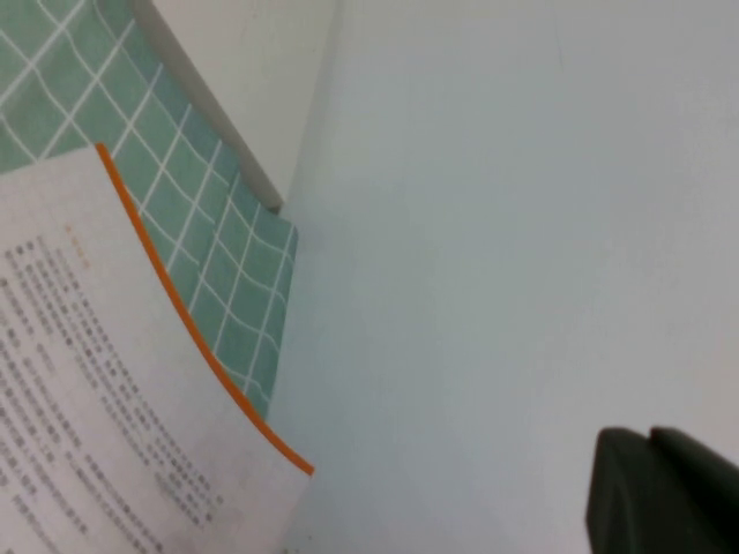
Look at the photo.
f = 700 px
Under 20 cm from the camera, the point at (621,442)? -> Yes
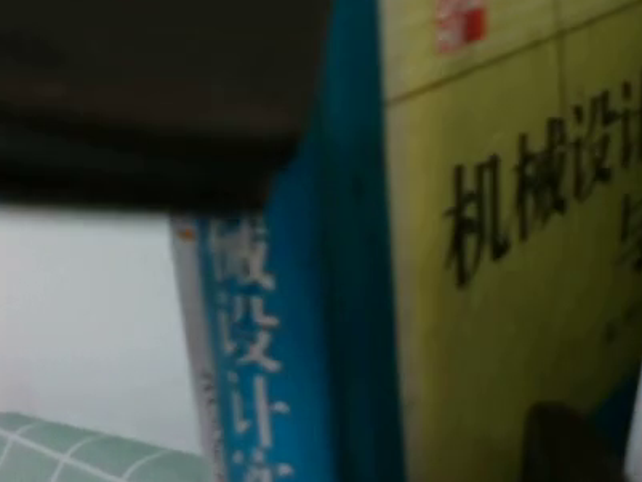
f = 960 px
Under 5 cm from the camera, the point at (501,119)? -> No
